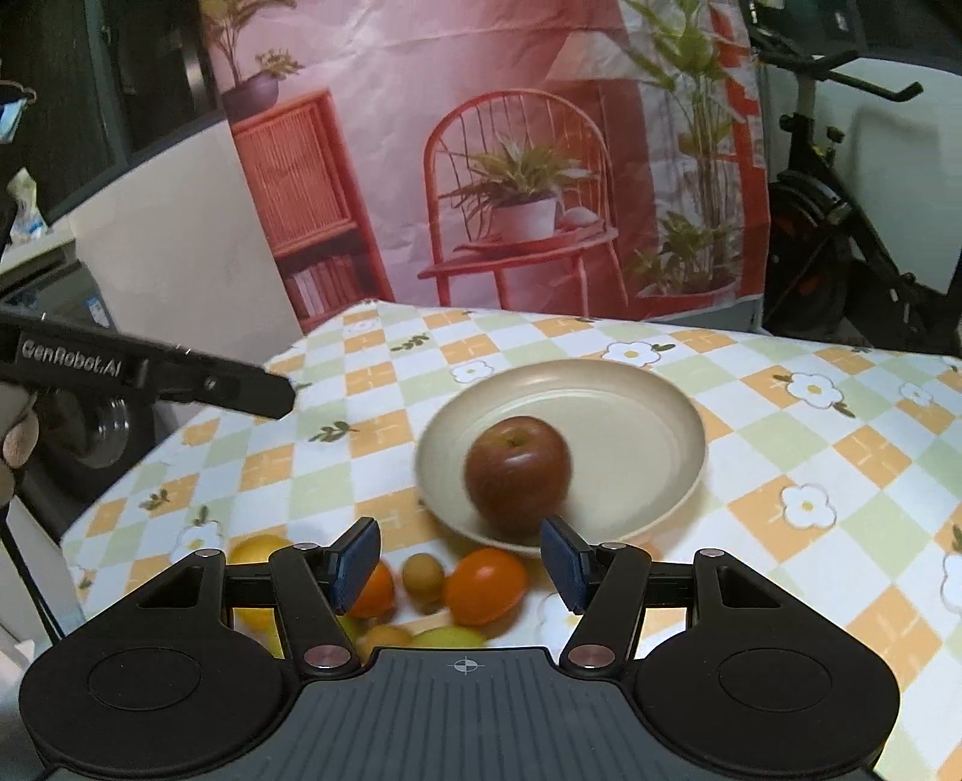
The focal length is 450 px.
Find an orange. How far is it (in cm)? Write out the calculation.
Position in the image: (484, 586)
Opposite edges: (447, 606), (525, 567)
Size in pixels = sqrt((525 - 447)**2 + (606 - 567)**2) = 87 px
Physical size ~ 4.3 cm
Distance from the camera = focal length * physical size / size in pixels = 450 * 4.3 / 87 = 22.2 cm
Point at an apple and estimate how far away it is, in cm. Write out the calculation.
Position in the image: (517, 469)
Opposite edges: (480, 516), (557, 432)
Size in pixels = sqrt((557 - 480)**2 + (516 - 432)**2) = 114 px
Physical size ~ 6.2 cm
Distance from the camera = focal length * physical size / size in pixels = 450 * 6.2 / 114 = 24.5 cm
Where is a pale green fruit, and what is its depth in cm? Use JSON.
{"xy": [448, 637], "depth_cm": 17.4}
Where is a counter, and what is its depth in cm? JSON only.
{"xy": [812, 481], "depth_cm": 22.5}
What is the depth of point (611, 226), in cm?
90.5
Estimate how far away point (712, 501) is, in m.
0.24
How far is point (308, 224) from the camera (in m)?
0.79
